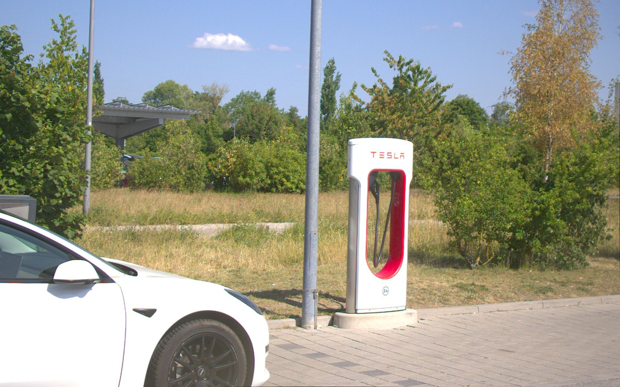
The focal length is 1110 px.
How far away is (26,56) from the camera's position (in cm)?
1125

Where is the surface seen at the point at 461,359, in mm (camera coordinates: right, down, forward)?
(1317, 1444, 9471)

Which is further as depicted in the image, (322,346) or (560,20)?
(560,20)

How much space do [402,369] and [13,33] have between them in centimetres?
545

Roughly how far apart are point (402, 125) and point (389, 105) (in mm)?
1716

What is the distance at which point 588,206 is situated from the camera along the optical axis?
51.5ft

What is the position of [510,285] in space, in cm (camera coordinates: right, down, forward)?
(247, 116, 1350)

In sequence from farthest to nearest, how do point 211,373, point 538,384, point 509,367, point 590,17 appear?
1. point 590,17
2. point 509,367
3. point 538,384
4. point 211,373

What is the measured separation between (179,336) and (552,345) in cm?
466

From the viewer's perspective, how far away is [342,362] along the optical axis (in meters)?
9.09

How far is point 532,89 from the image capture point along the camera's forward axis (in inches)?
1389

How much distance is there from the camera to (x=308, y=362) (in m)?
9.07

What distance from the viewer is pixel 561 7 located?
3963 cm

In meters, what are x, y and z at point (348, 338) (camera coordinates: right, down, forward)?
(0.37, 1.35, 10.04)

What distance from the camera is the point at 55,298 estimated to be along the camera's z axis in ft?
20.7

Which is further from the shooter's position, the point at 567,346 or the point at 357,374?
the point at 567,346

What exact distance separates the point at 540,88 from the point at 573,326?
2437 cm

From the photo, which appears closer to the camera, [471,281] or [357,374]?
[357,374]

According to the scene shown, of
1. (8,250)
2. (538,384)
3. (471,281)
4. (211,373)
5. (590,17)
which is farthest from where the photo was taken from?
(590,17)

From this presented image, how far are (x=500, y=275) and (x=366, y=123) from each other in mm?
27514

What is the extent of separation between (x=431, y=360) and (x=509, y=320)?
8.18ft

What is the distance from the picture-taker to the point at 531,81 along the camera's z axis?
115 feet

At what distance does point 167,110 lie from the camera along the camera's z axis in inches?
2263
